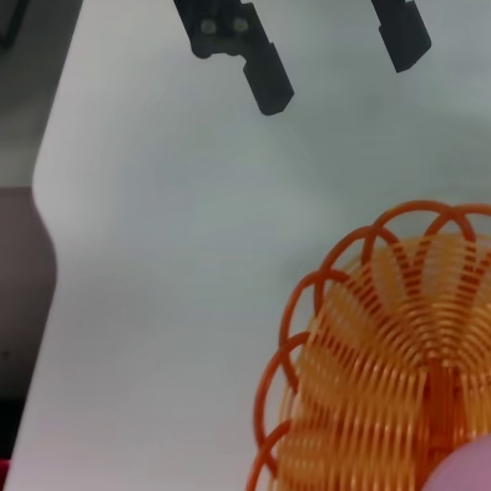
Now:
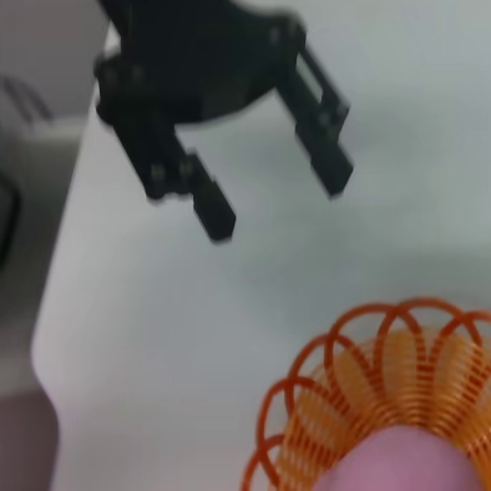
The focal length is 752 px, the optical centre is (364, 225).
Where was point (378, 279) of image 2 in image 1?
[426, 159]
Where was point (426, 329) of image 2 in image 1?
[481, 239]
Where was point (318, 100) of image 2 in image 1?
out of view
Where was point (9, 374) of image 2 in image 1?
[11, 167]
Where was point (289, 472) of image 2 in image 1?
[308, 374]
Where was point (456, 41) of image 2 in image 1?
out of view
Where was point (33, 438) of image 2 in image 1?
[33, 233]
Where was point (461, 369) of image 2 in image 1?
out of view
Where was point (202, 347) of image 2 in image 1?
[224, 203]
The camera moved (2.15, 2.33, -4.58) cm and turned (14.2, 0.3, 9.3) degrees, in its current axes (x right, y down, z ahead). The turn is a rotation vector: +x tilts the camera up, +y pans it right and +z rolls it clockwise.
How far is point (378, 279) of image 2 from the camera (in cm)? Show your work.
In image 1: (426, 159)
Lens distortion: small
Corrected for the turn = (426, 159) rotated by (-14.2, -0.3, -9.3) degrees = (426, 337)
Shift in y = 337 − 279 = 58 px
Pixels from centre = 337 − 225 = 112 px
Depth = (focal length × move down − pixels from centre × move ahead) ÷ shift = (752 × 2.33 − 112 × (-4.58)) ÷ 58 = (1752.16 − (-512.96)) ÷ 58 = 2265.12 ÷ 58 = 39.1 cm
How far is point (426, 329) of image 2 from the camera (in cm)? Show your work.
In image 1: (481, 239)
Lens distortion: small
Corrected for the turn = (481, 239) rotated by (-14.2, -0.3, -9.3) degrees = (497, 409)
Shift in y = 409 − 329 = 80 px
Pixels from centre = 409 − 225 = 184 px
Depth = (focal length × move down − pixels from centre × move ahead) ÷ shift = (752 × 2.33 − 184 × (-4.58)) ÷ 80 = (1752.16 − (-842.72)) ÷ 80 = 2594.88 ÷ 80 = 32.4 cm
